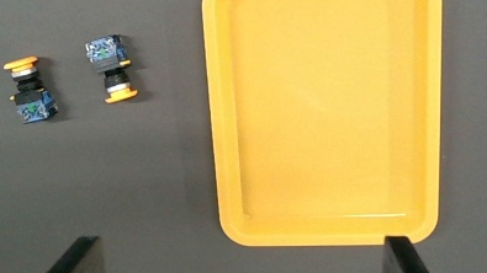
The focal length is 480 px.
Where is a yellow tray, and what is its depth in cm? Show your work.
Location: (324, 55)
Edge pixels: (211, 113), (439, 102)
Apparent size = √((439 − 211)² + (113 − 102)²) = 228 px
Real size ≈ 26.3 cm
Distance = focal length × real size ÷ apparent size = 480 × 26.3 ÷ 228 = 55.4 cm
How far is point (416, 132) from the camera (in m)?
0.572
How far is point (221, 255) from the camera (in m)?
0.633
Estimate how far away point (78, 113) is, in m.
0.612
